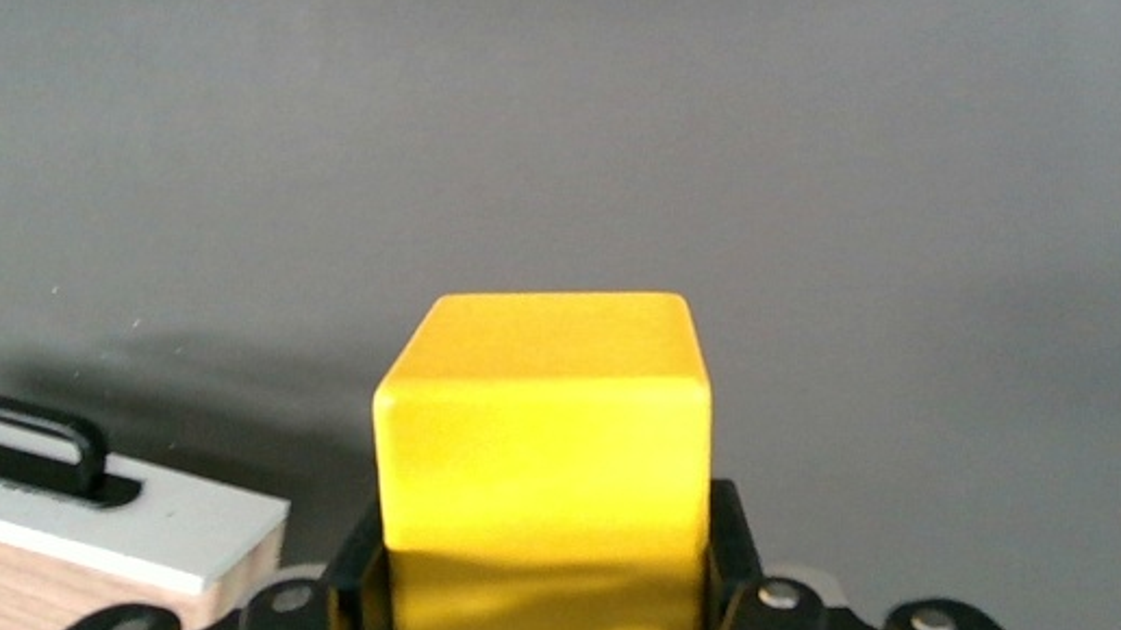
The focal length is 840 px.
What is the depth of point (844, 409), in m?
0.512
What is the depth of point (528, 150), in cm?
50.7
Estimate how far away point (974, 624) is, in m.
0.105
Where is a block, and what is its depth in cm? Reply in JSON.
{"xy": [539, 474], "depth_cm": 12.6}
